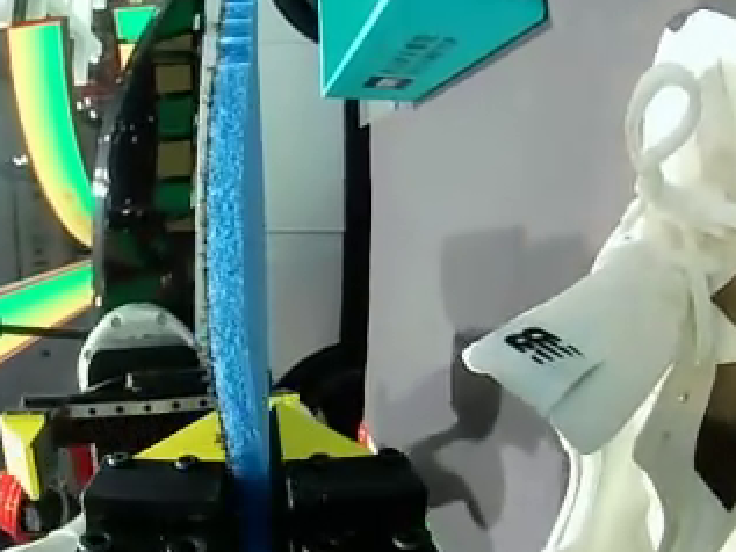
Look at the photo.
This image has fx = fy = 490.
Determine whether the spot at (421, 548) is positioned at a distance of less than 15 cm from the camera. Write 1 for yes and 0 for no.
1

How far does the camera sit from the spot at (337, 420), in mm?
Around 2652 mm.

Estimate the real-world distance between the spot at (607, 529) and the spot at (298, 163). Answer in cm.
Approximately 254.1 cm.

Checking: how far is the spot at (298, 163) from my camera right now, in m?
Around 2.587 m.

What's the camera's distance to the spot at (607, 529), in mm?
Maybe 205 mm.

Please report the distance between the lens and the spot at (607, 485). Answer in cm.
Approximately 21.0 cm.

